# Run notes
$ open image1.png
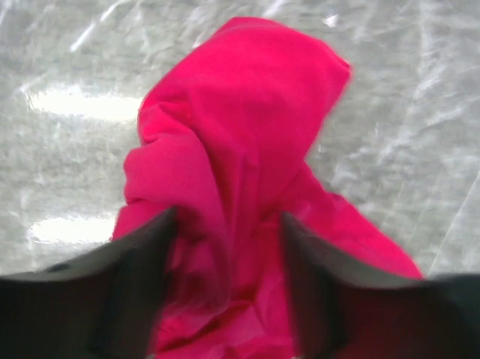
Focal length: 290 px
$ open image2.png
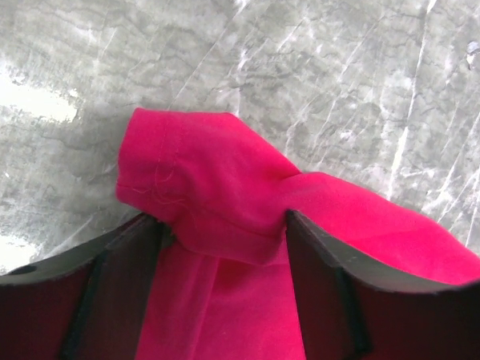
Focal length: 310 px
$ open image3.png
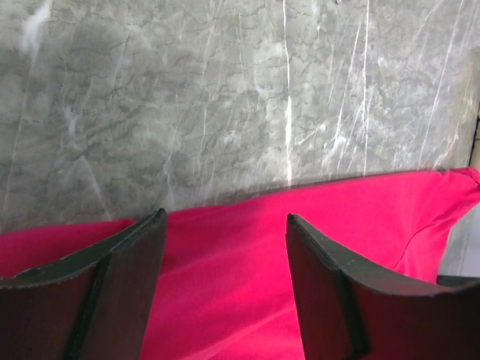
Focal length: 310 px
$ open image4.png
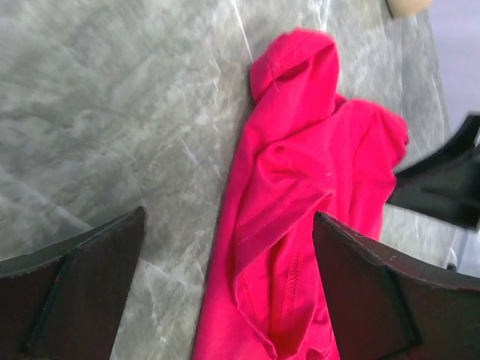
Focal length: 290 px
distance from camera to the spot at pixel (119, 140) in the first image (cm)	21.4
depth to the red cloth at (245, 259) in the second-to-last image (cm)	19.6
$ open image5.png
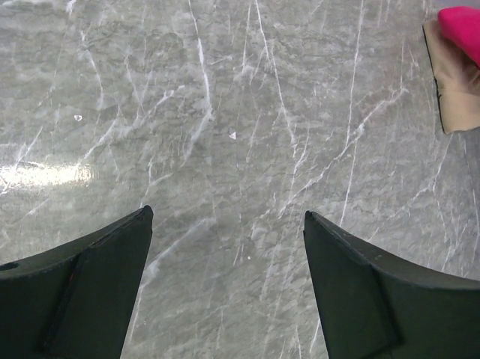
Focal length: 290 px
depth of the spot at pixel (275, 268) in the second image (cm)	17.8
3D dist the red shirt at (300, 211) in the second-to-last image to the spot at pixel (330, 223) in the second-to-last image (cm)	6.4
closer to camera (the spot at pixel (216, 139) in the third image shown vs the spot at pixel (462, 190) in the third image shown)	spot at pixel (216, 139) in the third image shown
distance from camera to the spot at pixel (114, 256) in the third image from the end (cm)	9.0
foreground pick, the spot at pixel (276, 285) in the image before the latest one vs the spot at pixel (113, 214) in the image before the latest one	spot at pixel (113, 214) in the image before the latest one
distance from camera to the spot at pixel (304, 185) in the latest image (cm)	42.6
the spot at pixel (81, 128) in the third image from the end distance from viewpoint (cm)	12.2
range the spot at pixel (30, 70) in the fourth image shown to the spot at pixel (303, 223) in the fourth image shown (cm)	17.5
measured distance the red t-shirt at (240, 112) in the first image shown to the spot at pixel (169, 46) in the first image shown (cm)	8.1
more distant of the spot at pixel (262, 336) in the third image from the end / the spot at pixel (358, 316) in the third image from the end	spot at pixel (262, 336) in the third image from the end
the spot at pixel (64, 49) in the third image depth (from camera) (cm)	11.3
